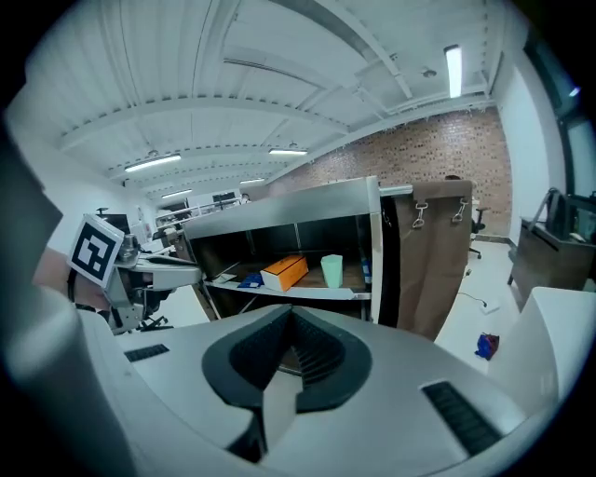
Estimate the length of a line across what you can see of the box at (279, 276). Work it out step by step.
Real span ≈ 17.0 cm
Edges: (264, 285), (305, 263)
Span in pixels = √((305 - 264)² + (285 - 263)²) = 47 px
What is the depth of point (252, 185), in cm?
575.9
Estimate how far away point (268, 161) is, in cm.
469.7
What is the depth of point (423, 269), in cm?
30.4
